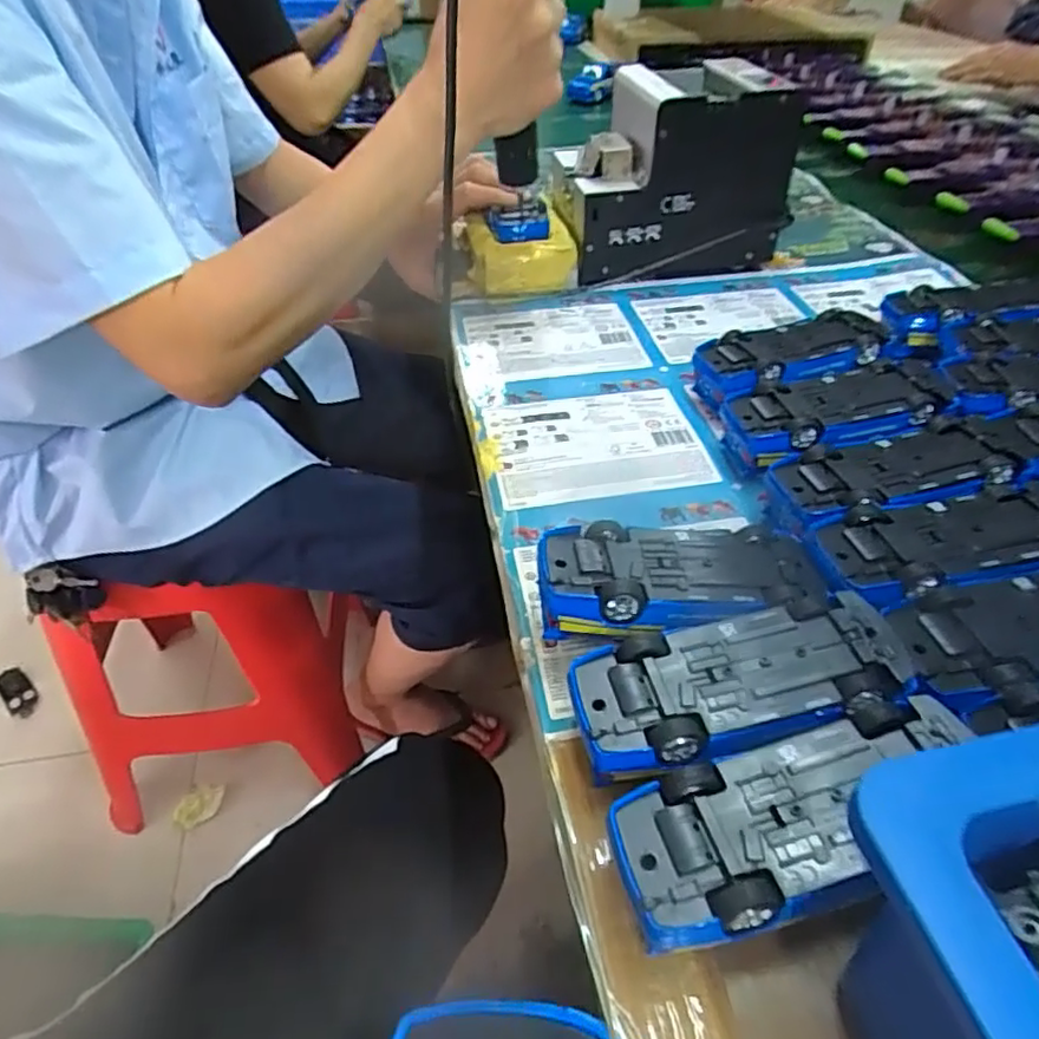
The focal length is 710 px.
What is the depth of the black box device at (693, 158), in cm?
63.2
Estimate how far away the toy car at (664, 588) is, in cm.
33.1
